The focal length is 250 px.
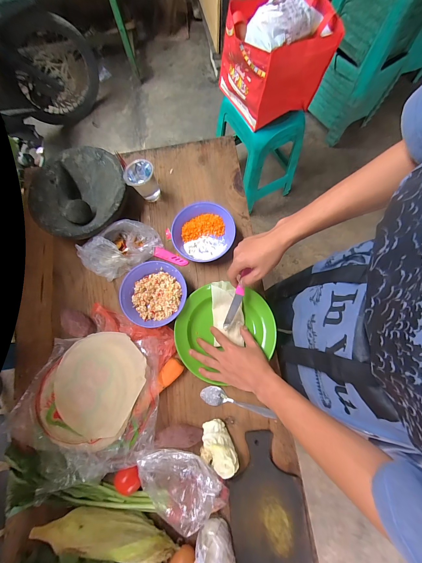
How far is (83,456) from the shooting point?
0.52 m

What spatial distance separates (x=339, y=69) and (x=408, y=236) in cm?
174.0

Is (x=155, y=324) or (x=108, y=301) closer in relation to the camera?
(x=155, y=324)

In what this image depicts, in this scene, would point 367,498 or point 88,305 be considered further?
point 88,305

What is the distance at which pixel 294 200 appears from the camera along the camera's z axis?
1726 millimetres

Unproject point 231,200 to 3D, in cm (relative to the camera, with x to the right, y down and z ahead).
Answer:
(5.6, -21.7, 66.2)

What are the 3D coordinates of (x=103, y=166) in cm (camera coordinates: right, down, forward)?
(-28.8, -30.7, 65.5)

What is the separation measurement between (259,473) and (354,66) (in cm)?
198.9

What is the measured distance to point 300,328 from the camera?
445 mm

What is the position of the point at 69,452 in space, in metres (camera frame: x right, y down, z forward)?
(-0.300, 0.363, 0.523)

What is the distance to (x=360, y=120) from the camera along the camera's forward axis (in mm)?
1729

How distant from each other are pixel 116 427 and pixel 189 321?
0.27 metres

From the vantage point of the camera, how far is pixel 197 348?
55.0 centimetres

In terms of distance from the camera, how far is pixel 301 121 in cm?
114.6

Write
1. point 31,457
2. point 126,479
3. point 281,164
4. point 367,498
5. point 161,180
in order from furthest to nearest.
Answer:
point 281,164, point 161,180, point 31,457, point 126,479, point 367,498

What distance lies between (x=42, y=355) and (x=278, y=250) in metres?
0.60

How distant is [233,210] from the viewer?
25.48 inches

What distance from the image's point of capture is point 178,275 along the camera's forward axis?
566 mm

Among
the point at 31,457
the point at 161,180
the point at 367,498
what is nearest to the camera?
the point at 367,498

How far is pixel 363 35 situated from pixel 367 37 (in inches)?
1.00

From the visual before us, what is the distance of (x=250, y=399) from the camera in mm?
528

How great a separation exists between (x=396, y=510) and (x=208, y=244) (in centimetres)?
52.8
